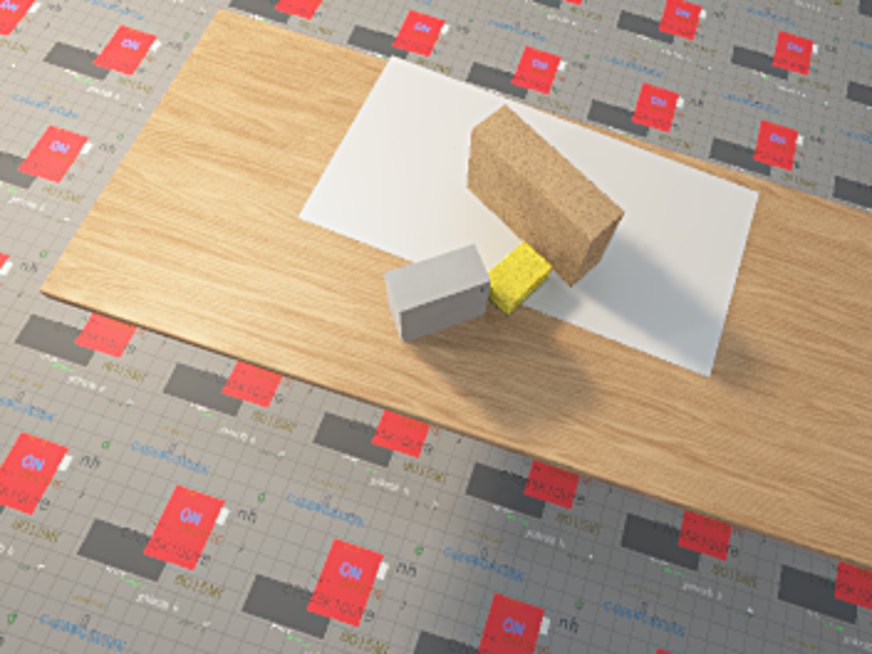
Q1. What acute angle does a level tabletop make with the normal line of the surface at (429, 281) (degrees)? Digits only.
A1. 90

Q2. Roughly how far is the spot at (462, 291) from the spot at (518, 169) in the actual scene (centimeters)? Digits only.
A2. 18.5

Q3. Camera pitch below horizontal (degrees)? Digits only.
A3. 70

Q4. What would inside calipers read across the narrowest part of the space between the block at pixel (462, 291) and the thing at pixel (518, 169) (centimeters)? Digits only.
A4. 10.5

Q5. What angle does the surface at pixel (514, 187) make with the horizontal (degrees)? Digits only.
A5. 89

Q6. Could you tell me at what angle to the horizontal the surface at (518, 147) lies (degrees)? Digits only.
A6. 1

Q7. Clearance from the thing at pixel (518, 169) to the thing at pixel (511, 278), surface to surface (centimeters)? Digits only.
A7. 1.3

